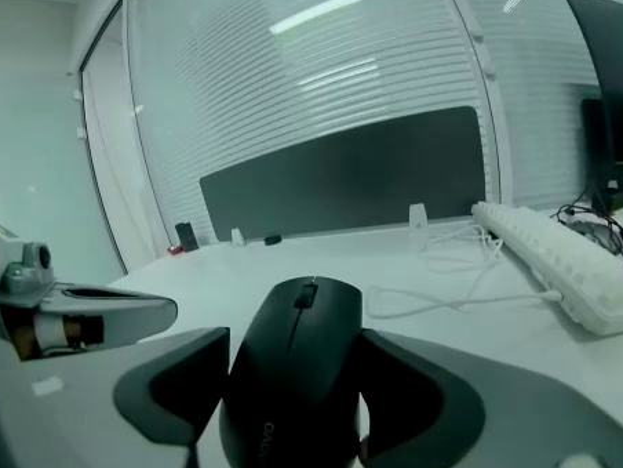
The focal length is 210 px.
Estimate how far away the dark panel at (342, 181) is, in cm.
49.6
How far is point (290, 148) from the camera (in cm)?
49.9
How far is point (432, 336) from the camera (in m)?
0.172
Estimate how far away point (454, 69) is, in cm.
31.9
